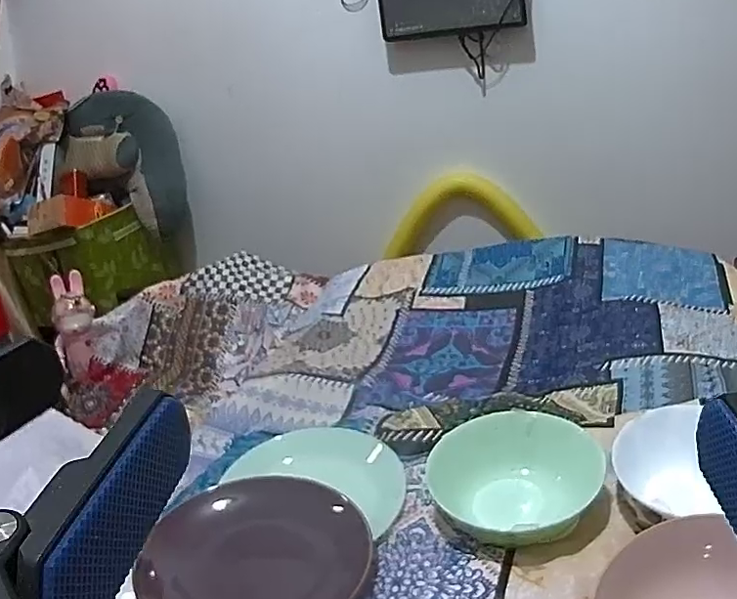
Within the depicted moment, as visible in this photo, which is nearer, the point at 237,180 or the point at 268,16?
the point at 268,16

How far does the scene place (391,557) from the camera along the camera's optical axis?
1.472ft

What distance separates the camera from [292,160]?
1819 mm

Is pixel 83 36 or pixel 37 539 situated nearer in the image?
pixel 37 539

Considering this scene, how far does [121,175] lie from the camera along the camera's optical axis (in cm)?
178.5

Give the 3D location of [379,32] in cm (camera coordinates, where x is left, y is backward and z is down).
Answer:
(-2.0, -158.8, -74.7)

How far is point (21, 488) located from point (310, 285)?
0.69m

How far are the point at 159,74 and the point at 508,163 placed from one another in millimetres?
1169

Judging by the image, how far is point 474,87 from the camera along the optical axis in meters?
1.58

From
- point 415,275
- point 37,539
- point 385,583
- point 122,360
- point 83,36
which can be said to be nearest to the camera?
point 37,539

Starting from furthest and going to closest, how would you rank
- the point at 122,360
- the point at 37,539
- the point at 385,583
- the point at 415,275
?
1. the point at 122,360
2. the point at 415,275
3. the point at 385,583
4. the point at 37,539

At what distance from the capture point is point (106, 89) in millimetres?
1863

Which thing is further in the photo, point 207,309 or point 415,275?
point 207,309

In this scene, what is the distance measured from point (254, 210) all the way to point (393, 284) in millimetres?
994

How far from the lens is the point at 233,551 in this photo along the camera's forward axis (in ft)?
1.54

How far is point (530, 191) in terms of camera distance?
166.2 centimetres

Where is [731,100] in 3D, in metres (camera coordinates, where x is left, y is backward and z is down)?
(-0.997, -1.385, -0.537)

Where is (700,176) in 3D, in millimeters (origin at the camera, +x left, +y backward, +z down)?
(-936, -1503, -336)

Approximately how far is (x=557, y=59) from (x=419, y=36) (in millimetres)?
381

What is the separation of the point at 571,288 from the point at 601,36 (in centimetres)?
93.0

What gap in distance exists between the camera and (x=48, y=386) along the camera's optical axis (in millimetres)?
132

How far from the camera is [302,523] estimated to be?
485 mm

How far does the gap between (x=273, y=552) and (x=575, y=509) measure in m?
0.24
